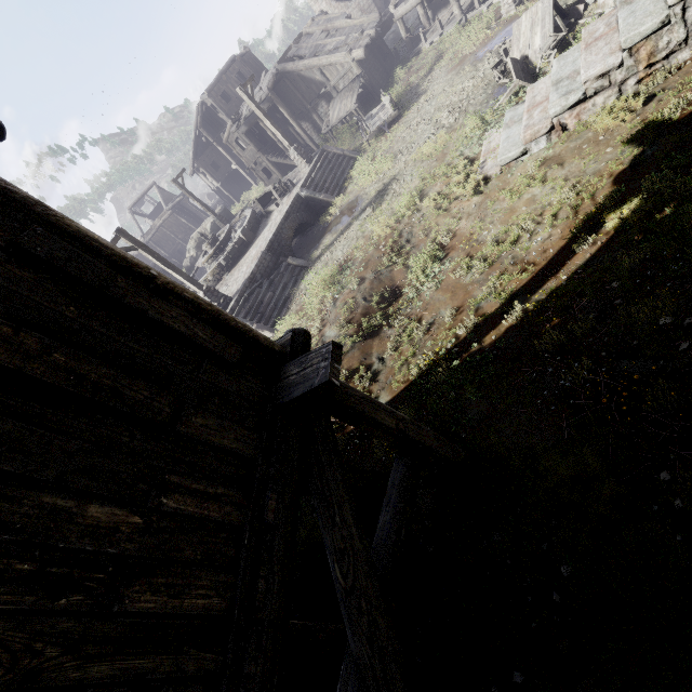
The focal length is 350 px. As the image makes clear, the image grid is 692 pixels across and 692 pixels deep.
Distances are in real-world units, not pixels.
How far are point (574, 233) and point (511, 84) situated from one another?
7.55m

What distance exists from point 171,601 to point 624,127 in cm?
1040

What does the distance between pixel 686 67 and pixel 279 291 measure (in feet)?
42.4

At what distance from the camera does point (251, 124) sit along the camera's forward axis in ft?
85.1

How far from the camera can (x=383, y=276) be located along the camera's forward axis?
452 inches

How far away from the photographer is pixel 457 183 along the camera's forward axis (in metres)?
10.9

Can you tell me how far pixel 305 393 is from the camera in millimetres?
2891

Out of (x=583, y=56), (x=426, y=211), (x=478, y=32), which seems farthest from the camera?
(x=478, y=32)

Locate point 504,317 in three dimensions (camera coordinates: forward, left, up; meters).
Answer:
(7.15, -3.27, 0.59)

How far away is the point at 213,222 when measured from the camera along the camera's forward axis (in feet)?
116

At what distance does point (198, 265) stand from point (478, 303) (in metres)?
17.3

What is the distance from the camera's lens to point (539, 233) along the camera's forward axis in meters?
7.67

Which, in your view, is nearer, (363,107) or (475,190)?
(475,190)

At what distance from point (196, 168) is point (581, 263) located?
43808mm

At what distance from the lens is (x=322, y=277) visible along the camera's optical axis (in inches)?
545

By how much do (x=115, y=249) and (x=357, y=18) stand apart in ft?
101

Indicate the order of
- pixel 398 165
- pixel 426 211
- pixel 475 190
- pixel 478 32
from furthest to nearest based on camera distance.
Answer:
pixel 478 32
pixel 398 165
pixel 426 211
pixel 475 190

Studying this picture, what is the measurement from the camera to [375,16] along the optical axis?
23562 millimetres

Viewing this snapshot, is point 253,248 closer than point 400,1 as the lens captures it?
Yes

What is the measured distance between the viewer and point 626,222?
5.95 m

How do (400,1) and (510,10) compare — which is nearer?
(510,10)

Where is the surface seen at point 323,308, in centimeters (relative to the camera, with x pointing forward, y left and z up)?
(1229, 79, 132)

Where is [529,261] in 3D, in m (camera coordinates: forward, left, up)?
(7.50, -3.97, 1.84)
